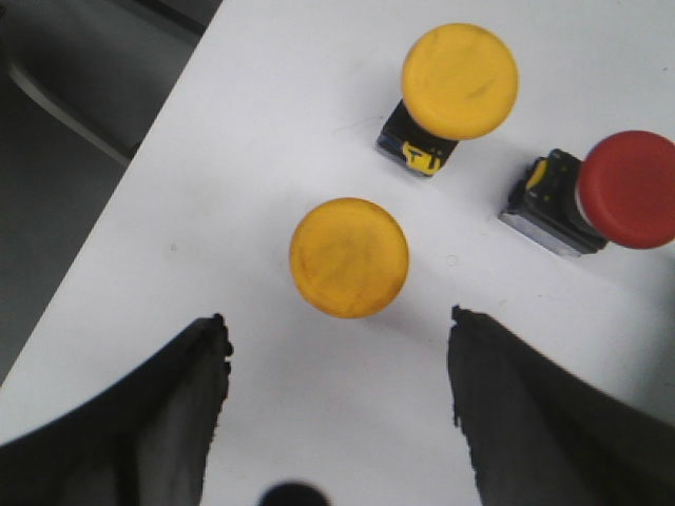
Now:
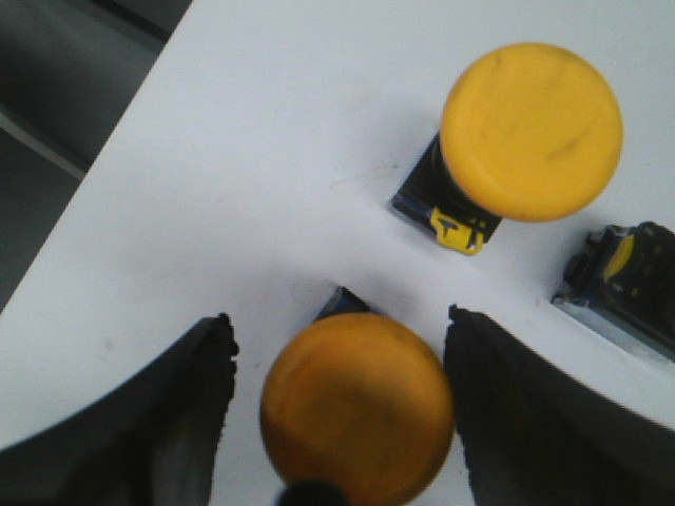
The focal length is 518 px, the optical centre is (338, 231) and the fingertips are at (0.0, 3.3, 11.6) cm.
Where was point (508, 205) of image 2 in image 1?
[445, 128]
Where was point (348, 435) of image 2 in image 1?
[343, 267]
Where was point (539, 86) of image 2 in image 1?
[461, 51]
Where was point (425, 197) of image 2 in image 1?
[399, 134]
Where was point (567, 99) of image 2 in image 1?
[480, 59]
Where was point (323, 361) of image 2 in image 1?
[326, 223]
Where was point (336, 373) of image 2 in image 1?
[335, 230]
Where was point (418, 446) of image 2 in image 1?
[385, 275]
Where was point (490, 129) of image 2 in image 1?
[430, 80]
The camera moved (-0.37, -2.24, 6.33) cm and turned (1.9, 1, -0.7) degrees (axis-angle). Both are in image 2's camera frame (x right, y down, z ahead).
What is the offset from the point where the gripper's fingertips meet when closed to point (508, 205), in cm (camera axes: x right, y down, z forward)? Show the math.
Same point in image 1: (445, 128)
Lens distortion: small
With the camera's turn undone = (445, 128) rotated by (-1.9, -1, 0.7) degrees = (436, 147)
Disparity in x = 436 - 508 = -72 px
Pixels from centre = 436 - 338 = 98 px
Depth = (focal length * move right - pixels from centre * move ahead) / disparity = (518 * (-0.37) - 98 * 6.33) / (-72) = (-191.66 - 620.34) / (-72) = -812 / (-72) = 11.3 cm
Right of the camera = (x - centre x) * depth / focal length = (508 - 338) * 11.3 / 518 = 3.7 cm
Down from the camera = (y - centre y) * depth / focal length = (205 - 231) * 11.3 / 518 = -0.6 cm
Offset = (right, down, depth) - fingertips = (3.7, -0.6, 11.3) - (0.0, 3.3, 11.6) = (3.7, -3.9, -0.3) cm
Between the fingers? no
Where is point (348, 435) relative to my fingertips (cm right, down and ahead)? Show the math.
Same point in image 1: (343, 267)
Lens distortion: small
With the camera's turn undone = (343, 267) rotated by (-1.9, -1, 0.7) degrees = (333, 284)
Disparity in y = 284 - 435 = -151 px
Pixels from centre = 284 - 231 = 53 px
Depth = (focal length * move down - pixels from centre * move ahead) / disparity = (518 * (-2.24) - 53 * 6.33) / (-151) = (-1160.32 - 335.49) / (-151) = -1495.81 / (-151) = 9.9 cm
Right of the camera = (x - centre x) * depth / focal length = (348 - 338) * 9.9 / 518 = 0.2 cm
Down from the camera = (y - centre y) * depth / focal length = (435 - 231) * 9.9 / 518 = 3.9 cm
Offset = (right, down, depth) - fingertips = (0.2, 3.9, 9.9) - (0.0, 3.3, 11.6) = (0.2, 0.6, -1.7) cm
Between the fingers? yes
